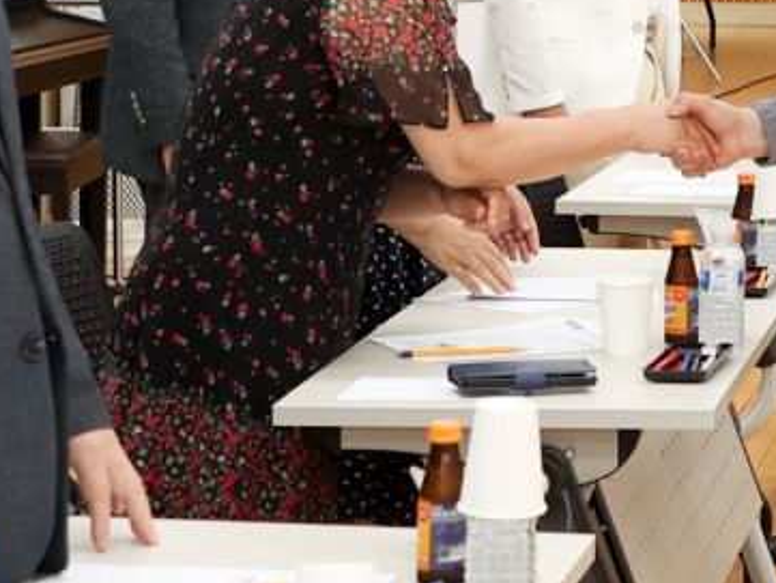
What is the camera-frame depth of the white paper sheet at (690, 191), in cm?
413.3
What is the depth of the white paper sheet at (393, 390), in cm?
266.9
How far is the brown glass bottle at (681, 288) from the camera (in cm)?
293.9
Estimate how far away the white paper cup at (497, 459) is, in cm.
192.4
